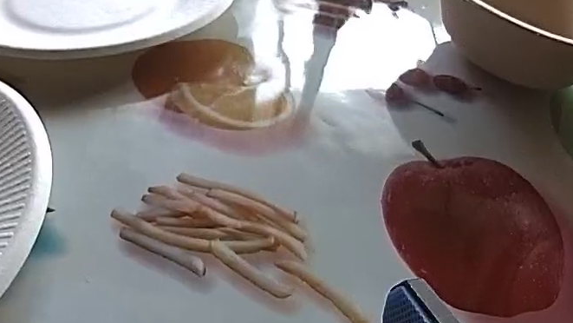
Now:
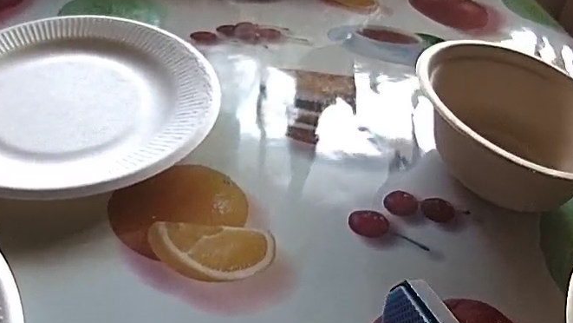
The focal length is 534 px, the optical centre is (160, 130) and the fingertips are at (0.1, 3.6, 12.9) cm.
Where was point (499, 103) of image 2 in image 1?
out of view
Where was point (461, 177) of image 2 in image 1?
[471, 55]
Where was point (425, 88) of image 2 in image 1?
out of view
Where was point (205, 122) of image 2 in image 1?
out of view
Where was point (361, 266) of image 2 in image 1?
[379, 125]
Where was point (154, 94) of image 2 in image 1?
out of view
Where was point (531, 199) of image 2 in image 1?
[539, 72]
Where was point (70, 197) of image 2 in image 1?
[97, 56]
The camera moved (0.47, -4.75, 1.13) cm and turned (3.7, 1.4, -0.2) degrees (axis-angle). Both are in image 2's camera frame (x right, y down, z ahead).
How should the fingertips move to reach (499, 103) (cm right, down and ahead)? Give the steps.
In image 1: out of view, so can't triangulate
Depth ≈ 28.1 cm
Right of the camera ≈ 20.9 cm
Down from the camera ≈ -1.7 cm
From the fingertips = (right, down, depth) - fingertips = (20.9, -1.7, 28.1) - (0.1, 3.6, 12.9) = (20.8, -5.3, 15.2) cm
If I closed now, would that point be between the fingertips? no
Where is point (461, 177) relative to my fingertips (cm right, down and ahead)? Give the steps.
In image 1: (471, 55)
Lens distortion: too large to triangulate
Depth ≈ 24.1 cm
Right of the camera ≈ 15.4 cm
Down from the camera ≈ 2.4 cm
From the fingertips = (right, down, depth) - fingertips = (15.4, 2.4, 24.1) - (0.1, 3.6, 12.9) = (15.3, -1.2, 11.2) cm
If I closed now, would that point be between the fingertips? no
